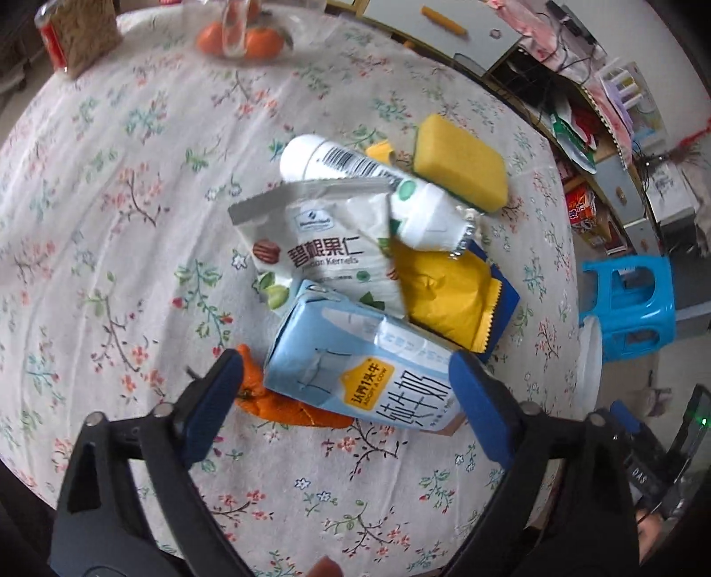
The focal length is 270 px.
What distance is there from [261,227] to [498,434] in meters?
0.129

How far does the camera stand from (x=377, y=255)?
134 mm

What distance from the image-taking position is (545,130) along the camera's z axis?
0.599m

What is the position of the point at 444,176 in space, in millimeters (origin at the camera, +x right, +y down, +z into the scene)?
(77, -79, 191)

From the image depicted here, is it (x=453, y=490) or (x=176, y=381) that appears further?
(x=453, y=490)

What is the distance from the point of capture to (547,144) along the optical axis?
12.54 inches

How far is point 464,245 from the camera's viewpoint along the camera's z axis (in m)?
0.129

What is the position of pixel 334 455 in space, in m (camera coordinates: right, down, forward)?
(-0.006, 0.110, 0.145)

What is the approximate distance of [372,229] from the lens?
0.133m

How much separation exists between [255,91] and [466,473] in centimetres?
35.6

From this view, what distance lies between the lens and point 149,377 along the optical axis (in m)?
0.117

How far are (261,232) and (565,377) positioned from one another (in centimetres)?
35.0

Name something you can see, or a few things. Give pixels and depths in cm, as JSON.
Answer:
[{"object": "pecan packet", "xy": [320, 249], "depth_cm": 13.9}, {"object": "milk carton", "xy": [365, 377], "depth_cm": 12.4}, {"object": "orange peel", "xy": [285, 406], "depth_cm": 12.8}]

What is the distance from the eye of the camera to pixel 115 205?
127mm

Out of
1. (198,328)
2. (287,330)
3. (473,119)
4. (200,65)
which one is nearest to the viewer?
(287,330)

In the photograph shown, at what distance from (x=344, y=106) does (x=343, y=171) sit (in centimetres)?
10.7

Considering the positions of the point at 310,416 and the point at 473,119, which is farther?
the point at 473,119

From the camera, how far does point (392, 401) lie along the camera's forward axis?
126 mm
